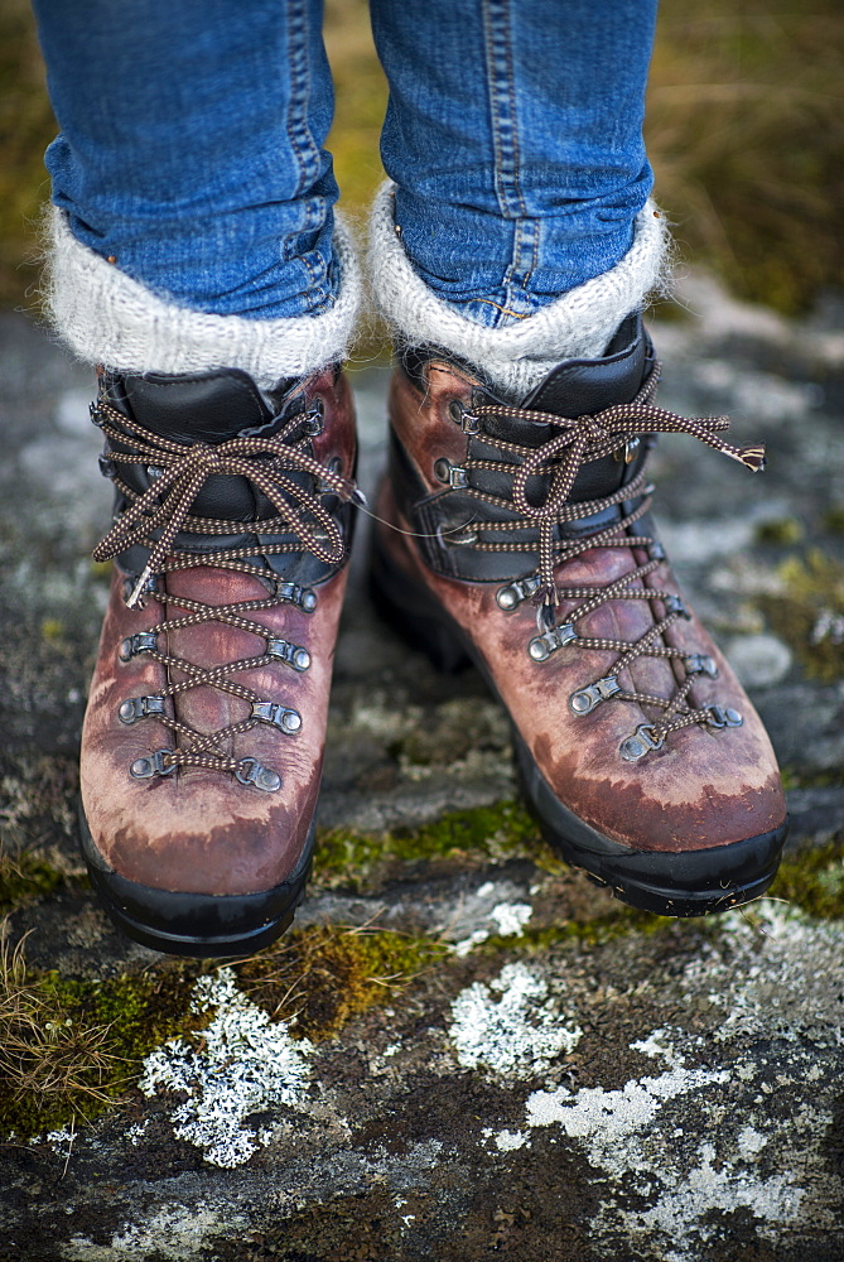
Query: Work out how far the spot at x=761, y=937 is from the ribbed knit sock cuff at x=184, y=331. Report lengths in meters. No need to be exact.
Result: 0.36 m
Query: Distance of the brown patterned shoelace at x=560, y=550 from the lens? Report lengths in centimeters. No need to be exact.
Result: 54 cm
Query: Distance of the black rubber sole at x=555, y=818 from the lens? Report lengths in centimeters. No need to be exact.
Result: 53 cm
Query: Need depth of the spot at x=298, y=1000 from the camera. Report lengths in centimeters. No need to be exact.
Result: 51 cm
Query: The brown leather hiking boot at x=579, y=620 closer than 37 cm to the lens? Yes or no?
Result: No
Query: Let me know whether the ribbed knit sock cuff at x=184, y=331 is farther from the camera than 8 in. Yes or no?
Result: Yes
